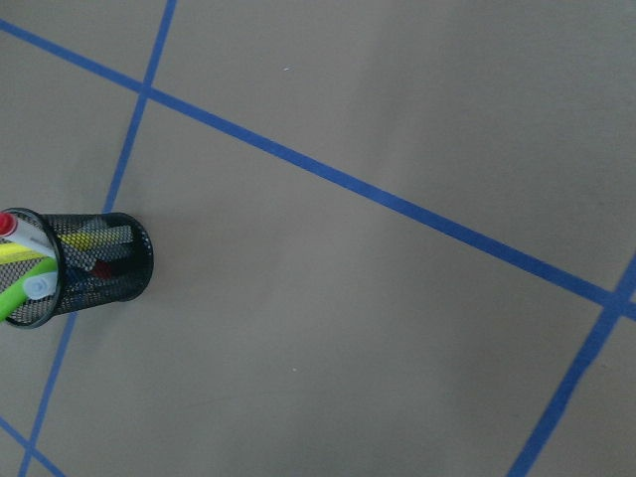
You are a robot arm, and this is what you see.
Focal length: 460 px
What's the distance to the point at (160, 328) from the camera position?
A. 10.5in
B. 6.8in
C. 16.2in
C
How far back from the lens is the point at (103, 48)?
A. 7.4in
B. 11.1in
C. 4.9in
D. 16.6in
D
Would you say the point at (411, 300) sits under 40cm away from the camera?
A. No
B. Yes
B
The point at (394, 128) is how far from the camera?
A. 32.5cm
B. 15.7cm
A
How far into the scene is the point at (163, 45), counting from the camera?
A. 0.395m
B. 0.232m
A
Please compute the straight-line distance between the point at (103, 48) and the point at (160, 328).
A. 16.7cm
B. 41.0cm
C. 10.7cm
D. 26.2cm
D
